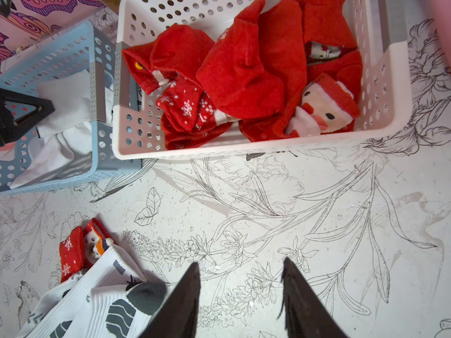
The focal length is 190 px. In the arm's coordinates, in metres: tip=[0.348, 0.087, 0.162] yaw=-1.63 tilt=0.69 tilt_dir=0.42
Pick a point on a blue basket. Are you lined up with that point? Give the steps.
Blue basket: at (82, 50)
Where the gripper would land, going straight down: (285, 225)
Offset right in the picture ~ -0.317 m
Offset up in the picture ~ 0.257 m
Picture right, in the arm's axes = (cos(yaw), sin(yaw)) = (cos(-1.63), sin(-1.63)) = (-0.059, -0.998)
Picture up, in the arm's axes = (-sin(yaw), cos(yaw)) = (0.998, -0.059)
Move = offset right * picture right + offset up * picture up = -0.317 * (-0.059, -0.998) + 0.257 * (0.998, -0.059) = (0.275, 0.301) m
Goal = tip + move = (0.348, 0.087) + (0.275, 0.301) = (0.623, 0.388) m
Distance to move = sqrt(0.275**2 + 0.301**2) = 0.408 m
Lined up (within 0.02 m)? 0.408 >= 0.02, so no
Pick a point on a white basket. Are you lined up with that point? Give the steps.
White basket: at (146, 15)
Where the gripper would land, going straight down: (285, 225)
Offset right in the picture ~ -0.175 m
Offset up in the picture ~ 0.270 m
Picture right, in the arm's axes = (cos(yaw), sin(yaw)) = (cos(-1.63), sin(-1.63)) = (-0.059, -0.998)
Picture up, in the arm's axes = (-sin(yaw), cos(yaw)) = (0.998, -0.059)
Move = offset right * picture right + offset up * picture up = -0.175 * (-0.059, -0.998) + 0.270 * (0.998, -0.059) = (0.280, 0.159) m
Goal = tip + move = (0.348, 0.087) + (0.280, 0.159) = (0.628, 0.246) m
Distance to move = sqrt(0.280**2 + 0.159**2) = 0.322 m
Lined up (within 0.02 m)? 0.322 >= 0.02, so no
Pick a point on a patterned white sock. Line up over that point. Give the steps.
Patterned white sock: at (114, 270)
Where the gripper would land, going straight down: (285, 225)
Offset right in the picture ~ -0.266 m
Offset up in the picture ~ -0.076 m
Picture right, in the arm's axes = (cos(yaw), sin(yaw)) = (cos(-1.63), sin(-1.63)) = (-0.059, -0.998)
Picture up, in the arm's axes = (-sin(yaw), cos(yaw)) = (0.998, -0.059)
Move = offset right * picture right + offset up * picture up = -0.266 * (-0.059, -0.998) + (-0.076) * (0.998, -0.059) = (-0.060, 0.270) m
Goal = tip + move = (0.348, 0.087) + (-0.060, 0.270) = (0.288, 0.357) m
Distance to move = sqrt((-0.060)**2 + 0.270**2) = 0.277 m
Lined up before the move (within 0.02 m)? 0.277 >= 0.02, so no
